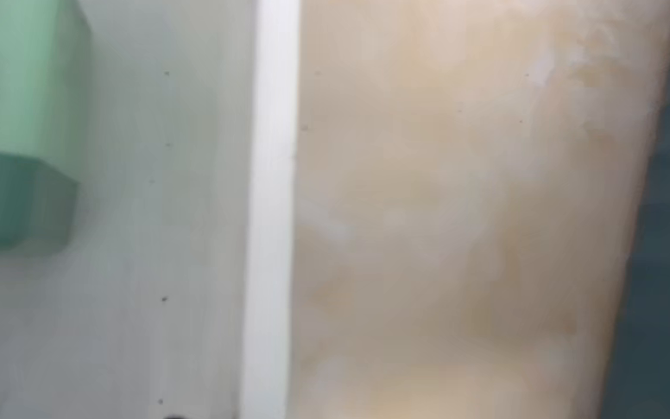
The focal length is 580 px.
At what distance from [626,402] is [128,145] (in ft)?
0.43

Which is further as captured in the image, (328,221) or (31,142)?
(328,221)

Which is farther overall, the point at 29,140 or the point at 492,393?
the point at 492,393

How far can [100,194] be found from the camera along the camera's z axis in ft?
0.45

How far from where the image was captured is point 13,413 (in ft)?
0.43

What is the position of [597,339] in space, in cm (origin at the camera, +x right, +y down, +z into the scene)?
(7.5, 3.5, 15.9)

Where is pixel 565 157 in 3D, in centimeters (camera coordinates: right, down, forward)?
(6.7, -1.4, 16.0)

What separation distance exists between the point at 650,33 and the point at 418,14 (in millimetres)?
82

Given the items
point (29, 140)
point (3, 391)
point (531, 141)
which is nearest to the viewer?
point (29, 140)

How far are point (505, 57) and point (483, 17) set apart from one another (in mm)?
13

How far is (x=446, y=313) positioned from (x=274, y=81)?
0.08 m

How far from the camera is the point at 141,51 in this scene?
0.460ft

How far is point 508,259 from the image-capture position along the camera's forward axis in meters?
0.15

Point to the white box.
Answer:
[274, 21]

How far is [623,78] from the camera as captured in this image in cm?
16.5

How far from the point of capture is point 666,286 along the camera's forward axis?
0.14 meters

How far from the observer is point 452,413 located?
0.15 metres

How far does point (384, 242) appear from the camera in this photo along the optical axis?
149 mm
